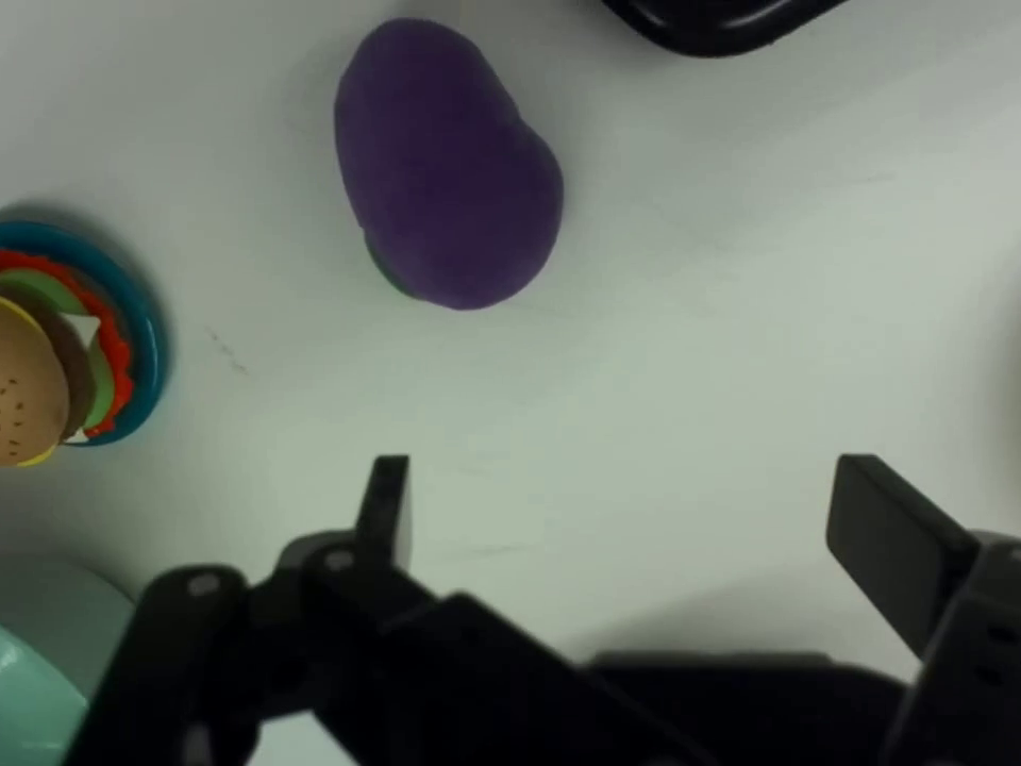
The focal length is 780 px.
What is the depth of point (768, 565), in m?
0.308
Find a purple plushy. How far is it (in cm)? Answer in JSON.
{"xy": [452, 177], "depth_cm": 22.2}
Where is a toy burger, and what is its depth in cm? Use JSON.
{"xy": [27, 357], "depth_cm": 27.3}
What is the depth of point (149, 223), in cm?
31.1
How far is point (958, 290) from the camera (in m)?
0.262
